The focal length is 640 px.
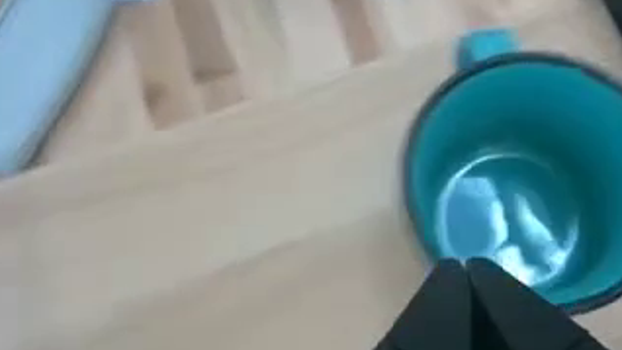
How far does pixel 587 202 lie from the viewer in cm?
32.2

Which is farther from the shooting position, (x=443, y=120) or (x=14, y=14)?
(x=14, y=14)

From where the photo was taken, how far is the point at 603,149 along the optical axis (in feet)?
0.962

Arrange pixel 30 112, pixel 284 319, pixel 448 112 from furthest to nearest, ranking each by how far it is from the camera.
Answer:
pixel 30 112
pixel 284 319
pixel 448 112

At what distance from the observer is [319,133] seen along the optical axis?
1.232 feet

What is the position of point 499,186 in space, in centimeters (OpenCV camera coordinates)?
(10.5, 0.7, 34.4)

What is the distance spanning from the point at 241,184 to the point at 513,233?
0.156 metres

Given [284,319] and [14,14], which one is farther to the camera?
[14,14]

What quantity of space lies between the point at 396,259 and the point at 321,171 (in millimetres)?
66

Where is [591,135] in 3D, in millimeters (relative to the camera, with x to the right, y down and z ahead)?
(138, -19, 297)

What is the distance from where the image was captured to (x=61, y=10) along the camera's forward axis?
1.895ft

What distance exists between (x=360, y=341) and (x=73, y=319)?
156mm

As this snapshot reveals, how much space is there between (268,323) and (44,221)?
0.142 m

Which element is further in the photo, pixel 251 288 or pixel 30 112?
pixel 30 112

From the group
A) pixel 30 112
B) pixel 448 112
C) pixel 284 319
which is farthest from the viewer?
pixel 30 112

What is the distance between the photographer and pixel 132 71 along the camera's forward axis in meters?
0.571

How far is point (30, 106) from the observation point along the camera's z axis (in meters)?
0.551

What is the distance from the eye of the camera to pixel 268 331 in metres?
0.346

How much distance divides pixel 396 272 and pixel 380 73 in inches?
4.71

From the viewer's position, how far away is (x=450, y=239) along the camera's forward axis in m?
0.339

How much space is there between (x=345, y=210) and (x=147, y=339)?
0.414 ft

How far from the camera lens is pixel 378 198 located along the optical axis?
1.178 ft

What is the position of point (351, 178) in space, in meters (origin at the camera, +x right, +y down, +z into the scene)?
(0.024, 0.002, 0.365)
